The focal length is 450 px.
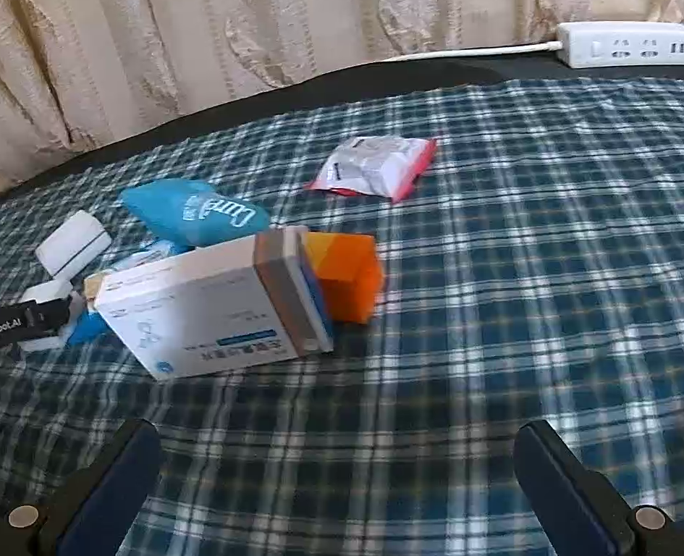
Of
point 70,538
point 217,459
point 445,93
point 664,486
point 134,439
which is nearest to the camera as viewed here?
point 70,538

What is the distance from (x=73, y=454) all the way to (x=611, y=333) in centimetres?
28.4

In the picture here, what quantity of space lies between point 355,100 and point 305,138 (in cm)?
7.8

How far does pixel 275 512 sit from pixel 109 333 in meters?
0.172

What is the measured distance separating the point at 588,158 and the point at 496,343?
174 millimetres

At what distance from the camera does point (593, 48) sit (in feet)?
1.191

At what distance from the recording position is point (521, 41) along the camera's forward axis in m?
0.412

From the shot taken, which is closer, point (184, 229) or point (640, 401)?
point (640, 401)

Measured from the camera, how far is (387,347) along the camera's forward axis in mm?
207

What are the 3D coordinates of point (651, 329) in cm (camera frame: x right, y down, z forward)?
(14.6, 2.3, 17.2)

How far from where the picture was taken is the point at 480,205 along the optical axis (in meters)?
0.263

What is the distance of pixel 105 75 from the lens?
448 mm

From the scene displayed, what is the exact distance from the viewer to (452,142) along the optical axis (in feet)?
1.048

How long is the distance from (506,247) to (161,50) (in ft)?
1.402

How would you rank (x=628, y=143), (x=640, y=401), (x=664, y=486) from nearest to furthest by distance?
(x=664, y=486) < (x=640, y=401) < (x=628, y=143)

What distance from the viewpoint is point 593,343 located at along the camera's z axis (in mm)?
178

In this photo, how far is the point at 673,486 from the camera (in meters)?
0.123

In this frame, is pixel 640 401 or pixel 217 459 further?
pixel 217 459

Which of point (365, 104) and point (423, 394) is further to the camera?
point (365, 104)

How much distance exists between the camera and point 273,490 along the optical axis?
0.555 feet

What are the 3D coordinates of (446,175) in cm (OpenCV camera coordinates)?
(7.1, -7.0, 29.2)

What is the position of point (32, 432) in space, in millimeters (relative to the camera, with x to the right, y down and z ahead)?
(-194, 95, 218)

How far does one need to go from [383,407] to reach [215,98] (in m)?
0.447
